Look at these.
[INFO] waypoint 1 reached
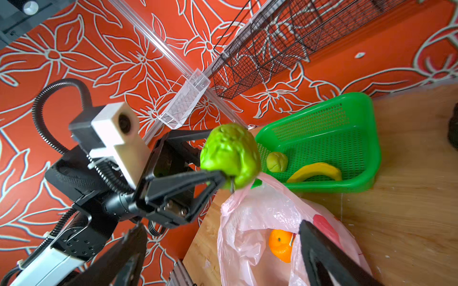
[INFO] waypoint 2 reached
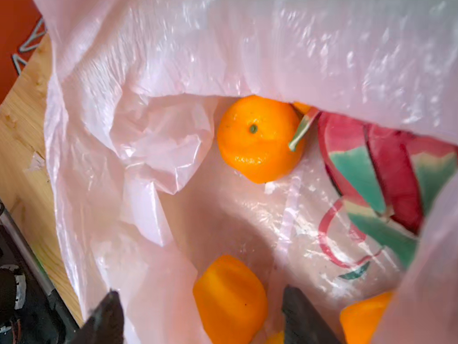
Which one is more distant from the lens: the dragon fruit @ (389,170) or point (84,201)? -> Point (84,201)
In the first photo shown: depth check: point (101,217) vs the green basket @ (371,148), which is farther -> The green basket @ (371,148)
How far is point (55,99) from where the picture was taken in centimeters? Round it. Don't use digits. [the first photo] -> Fifty-eight centimetres
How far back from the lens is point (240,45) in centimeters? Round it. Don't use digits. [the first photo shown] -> Fifty-six centimetres
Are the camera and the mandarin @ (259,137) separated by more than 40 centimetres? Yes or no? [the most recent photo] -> No
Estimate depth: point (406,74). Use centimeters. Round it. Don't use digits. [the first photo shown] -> Forty-two centimetres
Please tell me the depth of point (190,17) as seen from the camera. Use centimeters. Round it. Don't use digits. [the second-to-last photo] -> Sixty-one centimetres
